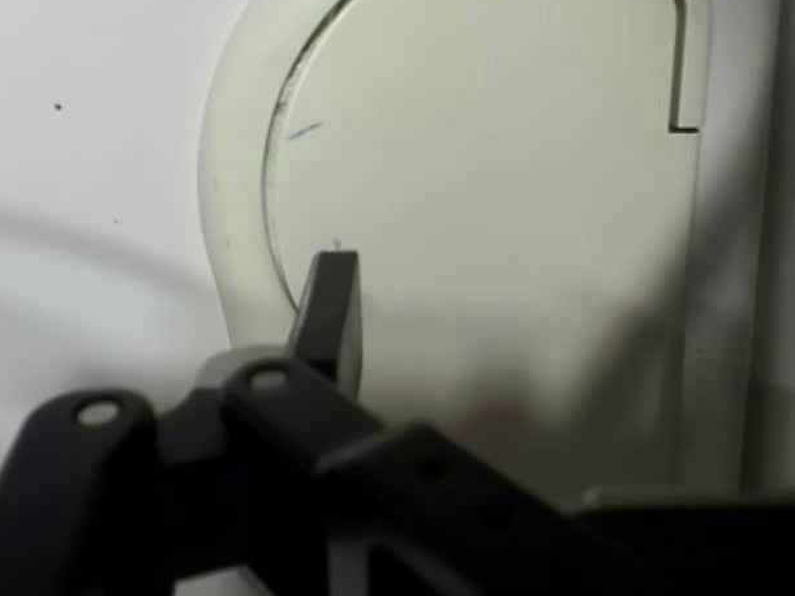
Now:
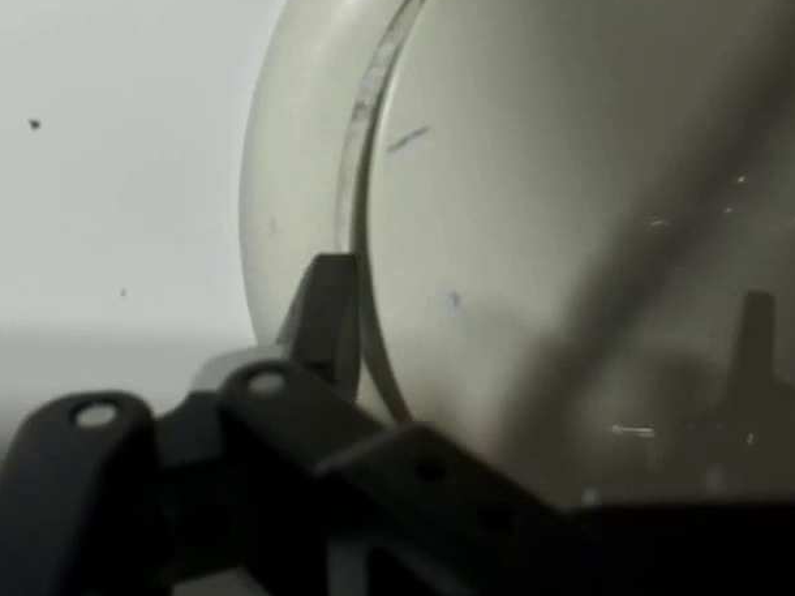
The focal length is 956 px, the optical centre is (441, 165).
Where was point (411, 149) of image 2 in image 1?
[307, 138]
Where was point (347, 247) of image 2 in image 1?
[264, 201]
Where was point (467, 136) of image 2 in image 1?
[358, 129]
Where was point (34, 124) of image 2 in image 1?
[56, 107]
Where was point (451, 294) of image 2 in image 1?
[343, 240]
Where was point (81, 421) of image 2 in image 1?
on the gripper
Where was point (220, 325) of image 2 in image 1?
[178, 248]
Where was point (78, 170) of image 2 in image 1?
[84, 138]
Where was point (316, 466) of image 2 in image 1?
on the gripper
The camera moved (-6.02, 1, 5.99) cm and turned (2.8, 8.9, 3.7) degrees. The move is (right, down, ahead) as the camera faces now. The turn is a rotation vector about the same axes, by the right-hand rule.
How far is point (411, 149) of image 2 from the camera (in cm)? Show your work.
In image 1: (307, 138)
Lens distortion: small
Corrected for the turn = (307, 138) rotated by (-2.8, -8.9, -3.7) degrees = (151, 199)
Shift in x = 151 - 411 = -260 px
Pixels from centre = 151 - 441 = -290 px
Depth = (focal length · move right - pixels from centre · move ahead) / shift = (956 · (-6.02) - (-290) · 5.99) / (-260) = (-5755.12 - (-1737.1)) / (-260) = -4018.02 / (-260) = 15.5 cm
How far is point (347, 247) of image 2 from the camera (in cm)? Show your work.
In image 1: (264, 201)
Lens distortion: small
Corrected for the turn = (264, 201) rotated by (-2.8, -8.9, -3.7) degrees = (108, 267)
Shift in x = 108 - 347 = -239 px
Pixels from centre = 108 - 441 = -333 px
Depth = (focal length · move right - pixels from centre · move ahead) / shift = (956 · (-6.02) - (-333) · 5.99) / (-239) = (-5755.12 - (-1994.67)) / (-239) = -3760.45 / (-239) = 15.7 cm
